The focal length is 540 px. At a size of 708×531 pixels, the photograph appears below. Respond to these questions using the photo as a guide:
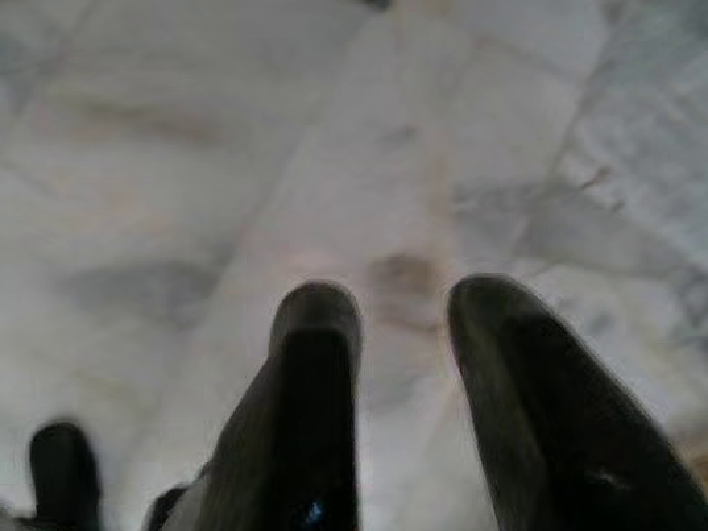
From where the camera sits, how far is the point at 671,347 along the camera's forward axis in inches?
27.59

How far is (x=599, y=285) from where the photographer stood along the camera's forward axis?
2.292 feet

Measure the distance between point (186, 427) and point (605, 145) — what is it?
64.8cm

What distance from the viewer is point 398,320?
660mm

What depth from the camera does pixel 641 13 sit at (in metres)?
0.80

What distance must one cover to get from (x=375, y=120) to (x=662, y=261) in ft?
1.38

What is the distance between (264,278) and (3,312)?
0.31 m

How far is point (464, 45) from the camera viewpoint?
73.0cm

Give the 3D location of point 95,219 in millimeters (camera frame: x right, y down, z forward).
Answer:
(-313, -55, 633)

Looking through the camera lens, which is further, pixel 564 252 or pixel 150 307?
pixel 564 252

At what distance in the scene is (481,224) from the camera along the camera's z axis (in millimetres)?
686

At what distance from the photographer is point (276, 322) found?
0.09 meters

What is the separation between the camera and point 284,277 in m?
0.65

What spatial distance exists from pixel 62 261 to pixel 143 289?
102mm

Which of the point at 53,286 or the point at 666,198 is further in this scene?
the point at 666,198

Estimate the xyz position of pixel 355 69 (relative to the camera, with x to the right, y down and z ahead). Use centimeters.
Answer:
(0.1, -25.5, 69.6)

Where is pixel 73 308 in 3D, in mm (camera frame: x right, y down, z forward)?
(-332, 52, 617)

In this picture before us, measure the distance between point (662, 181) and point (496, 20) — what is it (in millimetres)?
315

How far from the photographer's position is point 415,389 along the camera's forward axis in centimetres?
65.4

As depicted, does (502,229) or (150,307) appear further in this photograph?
(502,229)

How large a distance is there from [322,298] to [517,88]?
2.365ft
